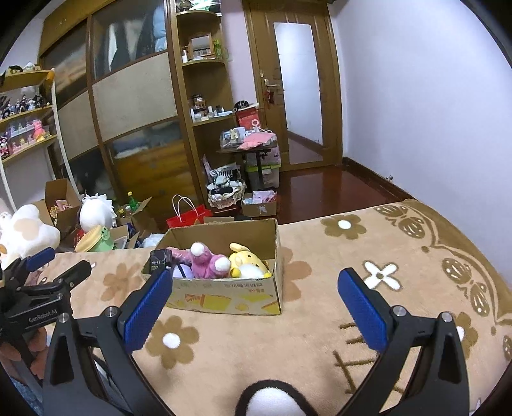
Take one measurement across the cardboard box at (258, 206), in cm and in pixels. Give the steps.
Real span ≈ 24.5 cm
Endpoints: (241, 202), (276, 212)
Apparent span = sqrt((276 - 241)^2 + (212 - 202)^2) = 36 px
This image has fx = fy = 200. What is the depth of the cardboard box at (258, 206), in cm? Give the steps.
Distance = focal length * real span / apparent span = 200 * 24.5 / 36 = 136.1 cm
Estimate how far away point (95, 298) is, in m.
0.358
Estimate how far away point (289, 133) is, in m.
1.909
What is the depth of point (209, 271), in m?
0.270
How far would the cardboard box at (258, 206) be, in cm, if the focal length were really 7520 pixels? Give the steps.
Distance = focal length * real span / apparent span = 7520 * 24.5 / 36 = 5117.8 cm
